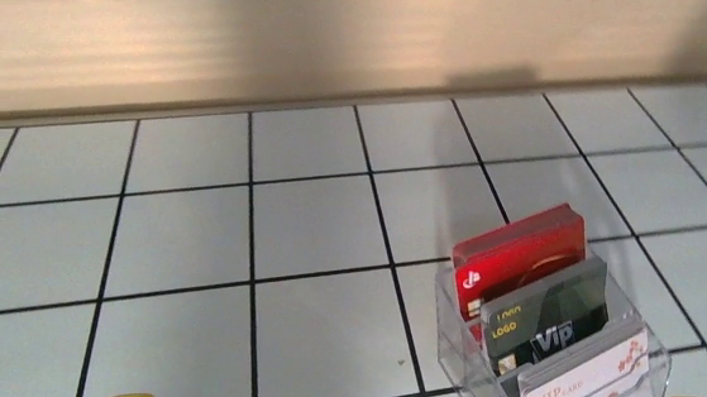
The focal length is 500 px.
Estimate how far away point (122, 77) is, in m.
0.460
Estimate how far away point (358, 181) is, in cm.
42.2
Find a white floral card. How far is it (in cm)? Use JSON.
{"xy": [588, 382], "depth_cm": 27.0}
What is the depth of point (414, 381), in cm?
31.0
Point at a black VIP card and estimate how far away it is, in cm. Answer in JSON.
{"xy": [547, 319], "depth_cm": 28.2}
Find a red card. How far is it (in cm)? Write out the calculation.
Pixel: (521, 249)
Edges: (500, 226), (531, 283)
Apparent span = √((531 − 500)² + (283 − 226)²) = 65 px
Real span ≈ 3.8 cm
Depth = focal length × real span / apparent span = 500 × 3.8 / 65 = 29.2 cm
